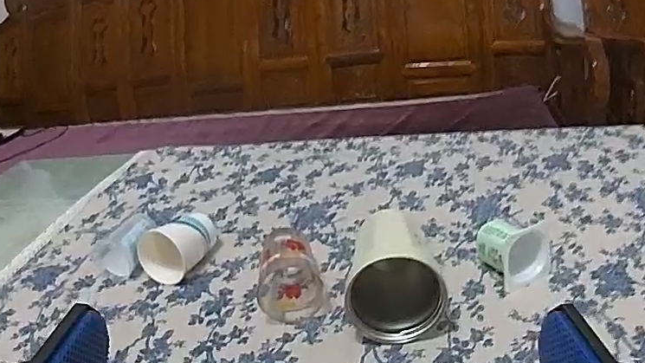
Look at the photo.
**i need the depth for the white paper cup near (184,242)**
~60 cm

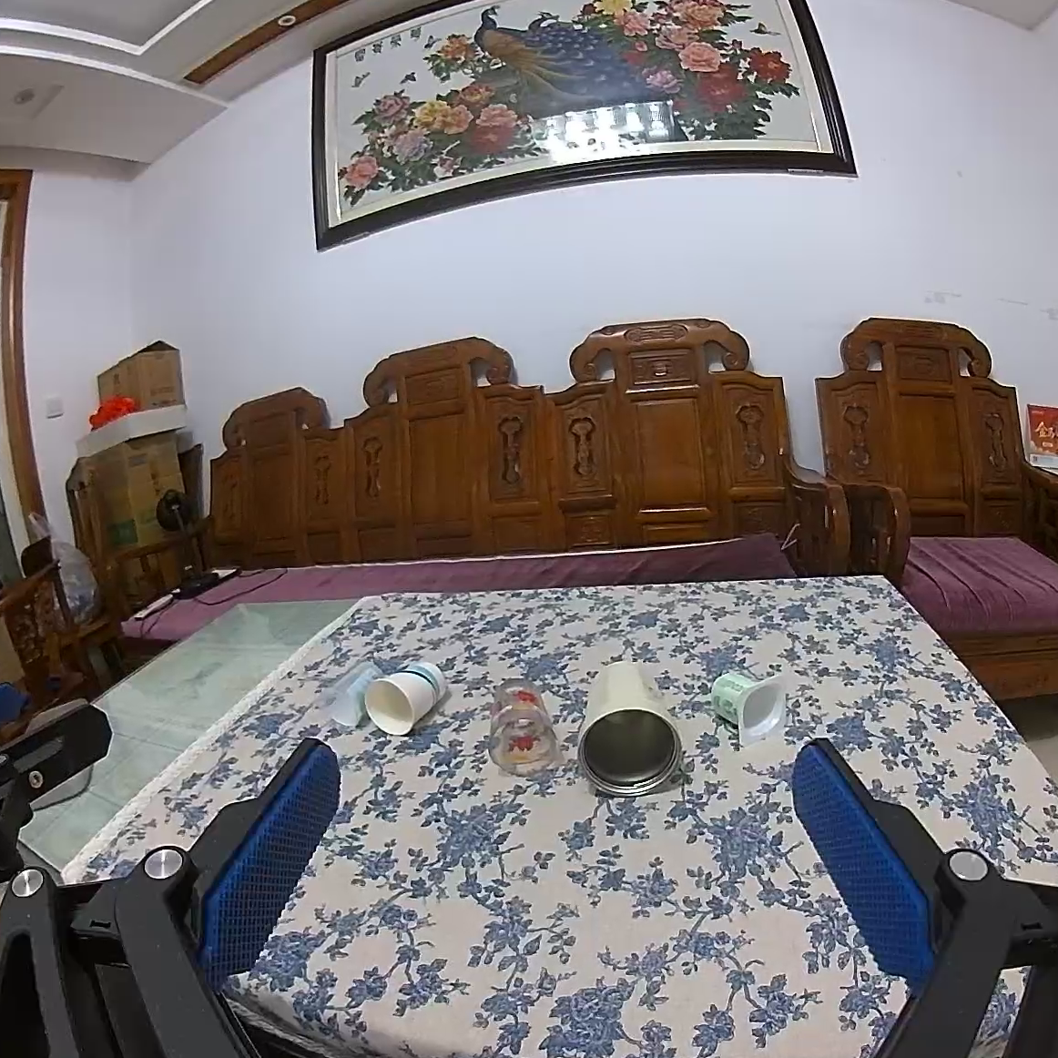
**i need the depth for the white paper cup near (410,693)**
~60 cm

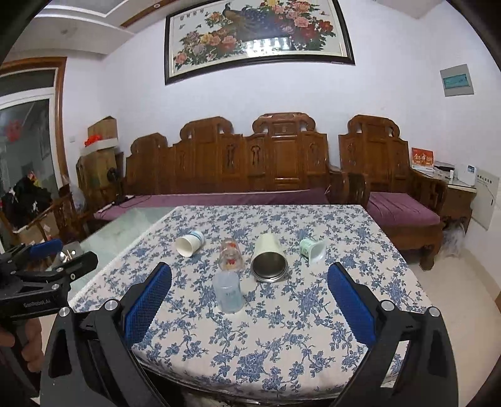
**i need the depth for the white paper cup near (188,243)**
~58 cm

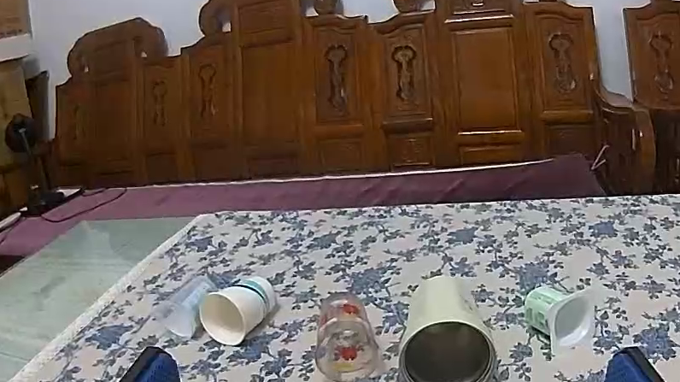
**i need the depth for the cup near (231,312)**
~61 cm

